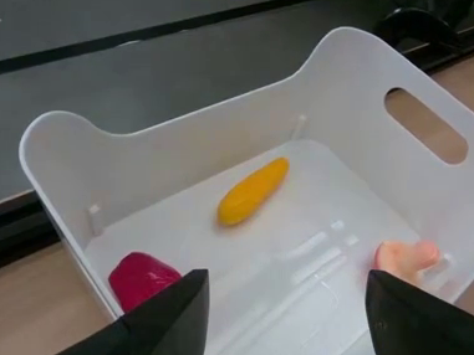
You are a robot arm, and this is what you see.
The camera is separated from the white bin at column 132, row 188 by 20.3 cm.
Relative to my fingers, the white bin is on my left.
